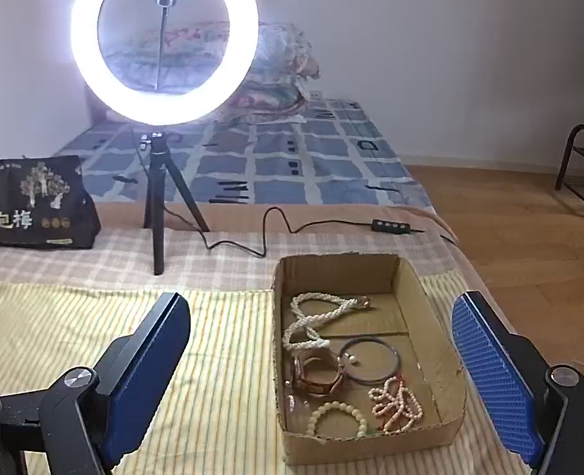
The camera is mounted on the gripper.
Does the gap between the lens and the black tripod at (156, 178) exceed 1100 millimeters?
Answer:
no
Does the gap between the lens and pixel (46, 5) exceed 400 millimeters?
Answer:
yes
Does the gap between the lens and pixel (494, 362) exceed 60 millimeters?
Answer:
yes
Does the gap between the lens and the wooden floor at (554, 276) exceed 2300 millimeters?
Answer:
no
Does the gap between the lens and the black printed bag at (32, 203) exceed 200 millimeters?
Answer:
yes
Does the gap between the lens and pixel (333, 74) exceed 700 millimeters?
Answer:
yes
